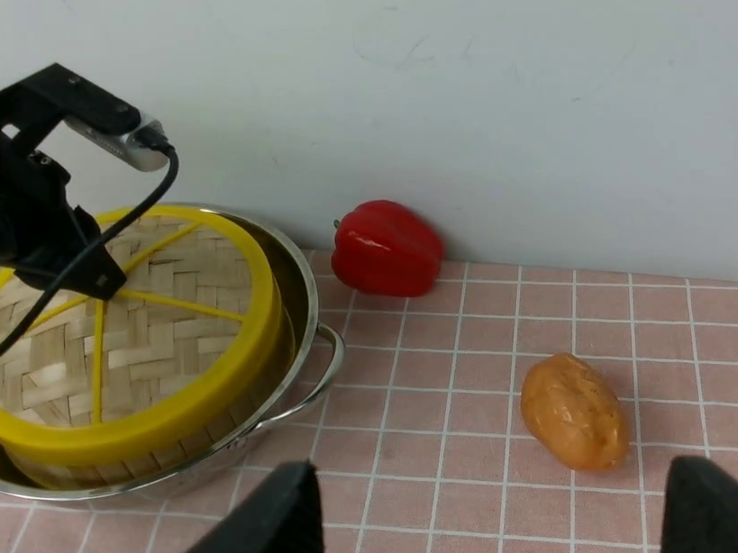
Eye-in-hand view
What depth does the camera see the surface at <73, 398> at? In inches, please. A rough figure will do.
22 inches

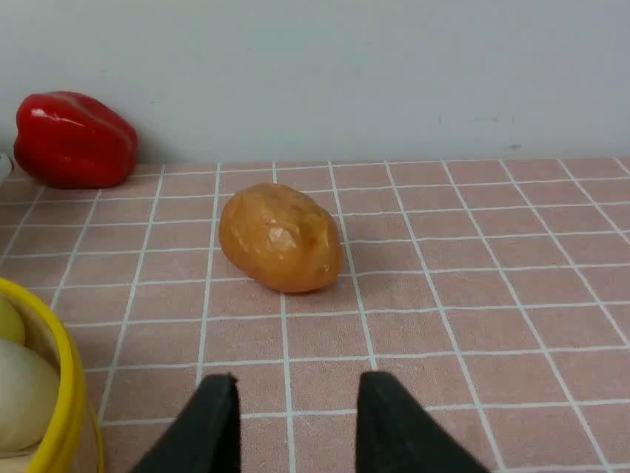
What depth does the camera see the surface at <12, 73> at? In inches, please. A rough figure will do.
22 inches

